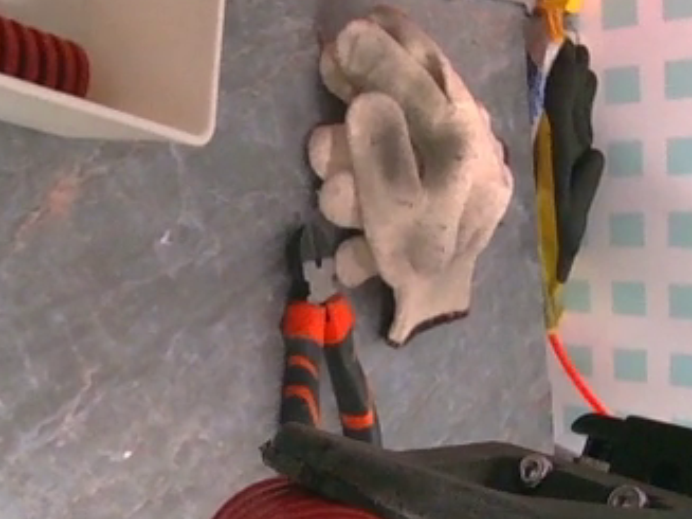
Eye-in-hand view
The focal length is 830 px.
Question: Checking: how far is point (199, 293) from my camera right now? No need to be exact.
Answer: 38 centimetres

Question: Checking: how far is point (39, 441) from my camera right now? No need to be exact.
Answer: 31 centimetres

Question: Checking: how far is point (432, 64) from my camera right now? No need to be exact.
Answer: 44 centimetres

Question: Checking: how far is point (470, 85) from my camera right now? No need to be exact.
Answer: 57 centimetres

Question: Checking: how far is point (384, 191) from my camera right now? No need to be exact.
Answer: 44 centimetres

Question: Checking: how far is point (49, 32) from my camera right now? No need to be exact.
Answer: 32 centimetres

